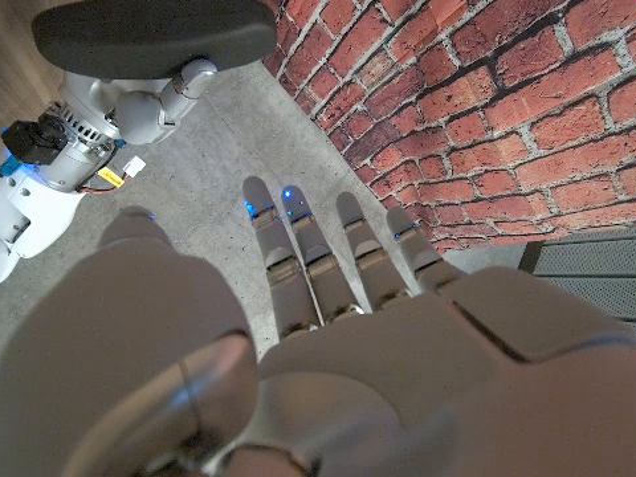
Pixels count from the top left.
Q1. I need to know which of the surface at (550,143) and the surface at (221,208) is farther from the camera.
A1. the surface at (221,208)

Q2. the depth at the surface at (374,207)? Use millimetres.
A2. 1053 millimetres

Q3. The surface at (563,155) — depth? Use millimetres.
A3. 562 millimetres

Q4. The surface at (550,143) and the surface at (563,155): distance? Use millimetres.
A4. 33 millimetres

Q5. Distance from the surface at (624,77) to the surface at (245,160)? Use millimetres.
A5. 783 millimetres

